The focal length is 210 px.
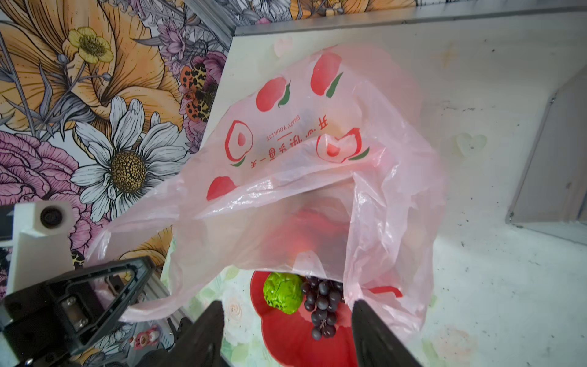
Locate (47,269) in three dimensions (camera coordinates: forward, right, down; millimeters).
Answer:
(188, -220, 64)

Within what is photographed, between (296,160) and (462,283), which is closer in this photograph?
(296,160)

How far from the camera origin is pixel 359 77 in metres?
0.210

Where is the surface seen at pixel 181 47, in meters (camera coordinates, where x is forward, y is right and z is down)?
(0.542, -0.280, -0.363)

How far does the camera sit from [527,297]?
0.807ft

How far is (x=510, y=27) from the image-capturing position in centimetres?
28.5

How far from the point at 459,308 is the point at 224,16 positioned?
793 millimetres

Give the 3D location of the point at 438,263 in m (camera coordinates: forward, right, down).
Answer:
(0.292, 0.215, 0.091)

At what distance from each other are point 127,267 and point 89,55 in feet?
1.529

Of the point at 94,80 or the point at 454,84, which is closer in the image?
the point at 454,84

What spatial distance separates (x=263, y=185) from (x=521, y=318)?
1.124 ft

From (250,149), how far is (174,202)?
15.3 cm

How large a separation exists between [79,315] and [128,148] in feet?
1.472

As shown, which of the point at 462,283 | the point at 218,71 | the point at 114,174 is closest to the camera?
the point at 462,283

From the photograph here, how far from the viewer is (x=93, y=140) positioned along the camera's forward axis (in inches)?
18.04

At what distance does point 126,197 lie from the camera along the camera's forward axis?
1.783 ft

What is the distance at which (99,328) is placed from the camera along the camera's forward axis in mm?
186

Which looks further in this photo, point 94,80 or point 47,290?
point 94,80

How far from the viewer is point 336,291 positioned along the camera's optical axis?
308 mm

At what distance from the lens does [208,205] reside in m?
0.241

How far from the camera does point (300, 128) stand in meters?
0.302

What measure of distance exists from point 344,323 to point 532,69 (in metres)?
0.422

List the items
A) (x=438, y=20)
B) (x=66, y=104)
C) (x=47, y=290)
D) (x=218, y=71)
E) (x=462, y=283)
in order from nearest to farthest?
(x=47, y=290) < (x=462, y=283) < (x=438, y=20) < (x=66, y=104) < (x=218, y=71)
